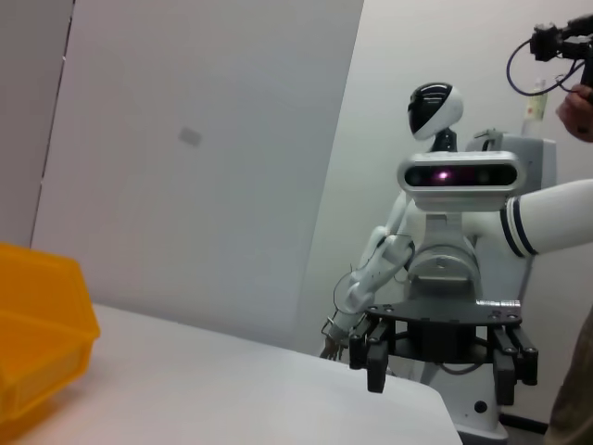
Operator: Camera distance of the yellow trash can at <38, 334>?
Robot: 50.5 centimetres
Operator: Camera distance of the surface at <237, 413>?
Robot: 55.1 centimetres
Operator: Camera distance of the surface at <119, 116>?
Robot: 81.5 centimetres
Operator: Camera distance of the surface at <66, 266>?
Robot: 50.6 centimetres
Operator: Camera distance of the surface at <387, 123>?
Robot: 260.1 centimetres
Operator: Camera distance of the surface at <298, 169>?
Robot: 80.6 centimetres
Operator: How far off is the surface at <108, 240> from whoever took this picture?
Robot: 83.3 centimetres
